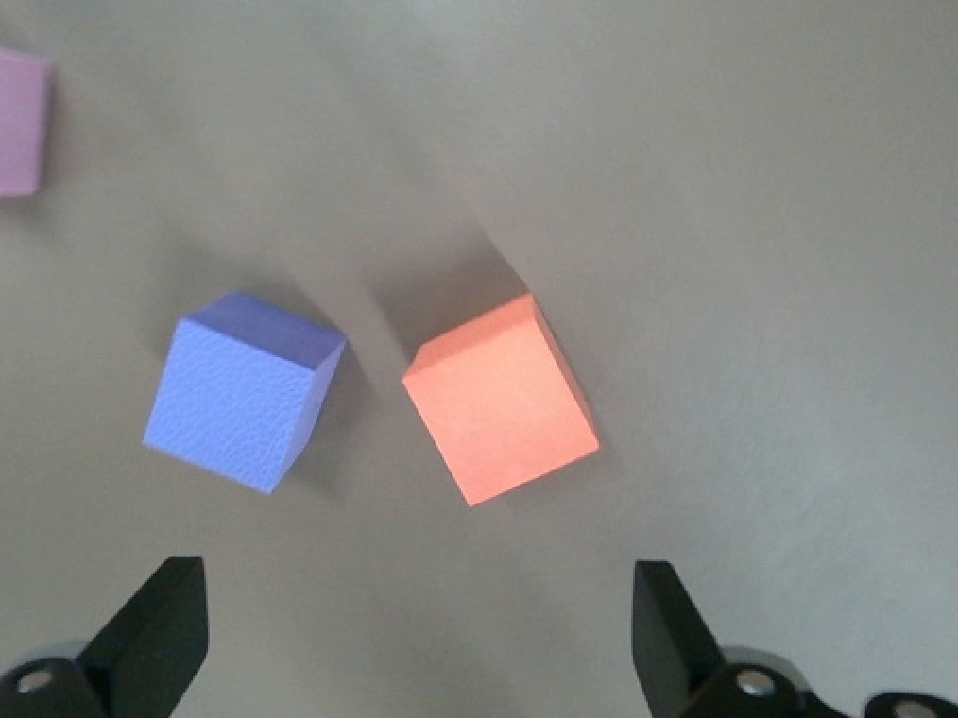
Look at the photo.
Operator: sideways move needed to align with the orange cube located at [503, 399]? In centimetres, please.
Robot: right: 2.6
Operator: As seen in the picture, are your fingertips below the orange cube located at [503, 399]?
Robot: yes
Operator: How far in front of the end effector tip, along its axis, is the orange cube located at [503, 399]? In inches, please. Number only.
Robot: 5.3
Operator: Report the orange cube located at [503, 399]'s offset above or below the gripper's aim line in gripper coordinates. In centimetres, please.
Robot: up: 2.1
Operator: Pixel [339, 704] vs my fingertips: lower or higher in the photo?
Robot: lower
